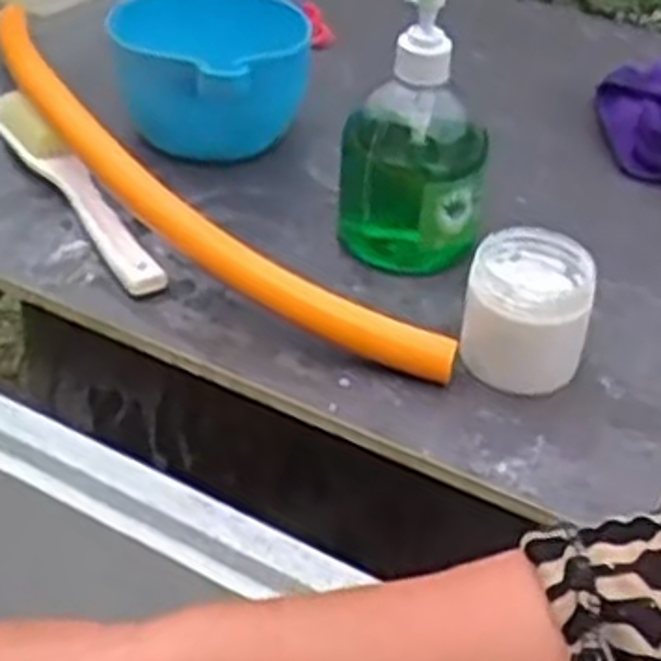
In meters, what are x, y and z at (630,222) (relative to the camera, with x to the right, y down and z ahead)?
(0.201, -0.073, 0.781)

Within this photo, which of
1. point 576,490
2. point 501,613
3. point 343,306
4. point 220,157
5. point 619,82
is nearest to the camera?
point 501,613

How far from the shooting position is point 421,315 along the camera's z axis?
2.234 ft

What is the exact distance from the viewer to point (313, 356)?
633 millimetres

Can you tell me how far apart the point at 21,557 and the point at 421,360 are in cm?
24.8

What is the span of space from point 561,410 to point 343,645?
30.9cm

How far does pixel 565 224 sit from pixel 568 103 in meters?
0.270

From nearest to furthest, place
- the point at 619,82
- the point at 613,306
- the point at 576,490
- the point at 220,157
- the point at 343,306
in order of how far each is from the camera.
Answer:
the point at 576,490
the point at 343,306
the point at 613,306
the point at 220,157
the point at 619,82

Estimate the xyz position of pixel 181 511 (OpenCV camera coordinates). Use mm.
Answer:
(-74, 90, 602)

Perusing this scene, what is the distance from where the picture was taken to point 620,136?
33.84 inches

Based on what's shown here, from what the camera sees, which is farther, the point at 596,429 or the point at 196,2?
the point at 196,2

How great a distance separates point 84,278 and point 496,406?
0.249 metres

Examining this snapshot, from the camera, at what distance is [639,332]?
2.219 feet

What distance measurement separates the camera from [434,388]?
2.031 feet

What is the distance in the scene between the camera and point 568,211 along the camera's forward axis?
802 mm

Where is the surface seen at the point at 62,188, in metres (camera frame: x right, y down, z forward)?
(-0.166, -0.088, 0.738)

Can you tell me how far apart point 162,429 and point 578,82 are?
0.518 meters

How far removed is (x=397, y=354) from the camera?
2.011ft

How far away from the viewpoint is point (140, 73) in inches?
30.13

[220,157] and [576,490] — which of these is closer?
[576,490]

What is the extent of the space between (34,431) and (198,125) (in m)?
0.250

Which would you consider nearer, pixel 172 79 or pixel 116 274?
pixel 116 274

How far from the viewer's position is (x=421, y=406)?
610 millimetres
